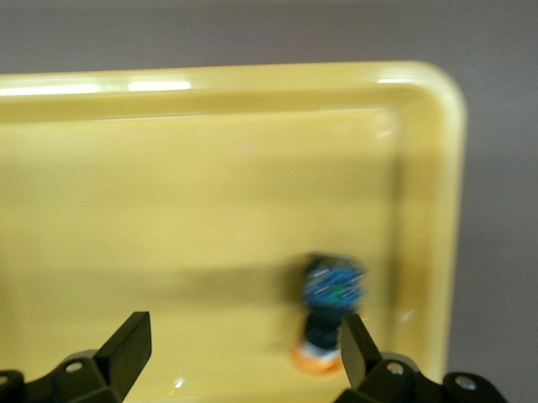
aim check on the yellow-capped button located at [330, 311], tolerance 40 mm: no
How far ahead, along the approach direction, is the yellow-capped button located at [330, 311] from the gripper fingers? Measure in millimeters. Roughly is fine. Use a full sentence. Measured along the approach axis, the fingertips are short of the yellow-capped button located at [330, 311] by 50 mm.
